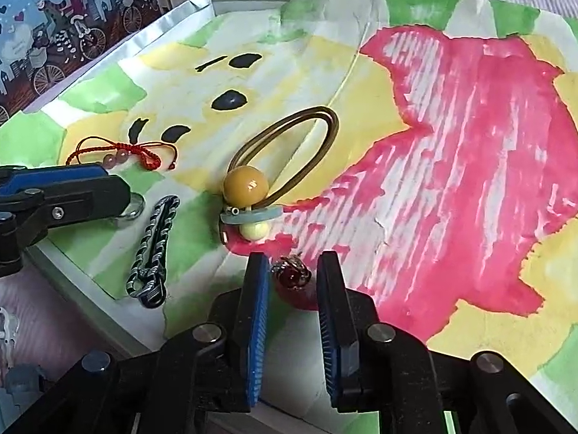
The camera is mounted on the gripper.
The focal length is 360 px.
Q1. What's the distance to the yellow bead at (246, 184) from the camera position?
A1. 142 mm.

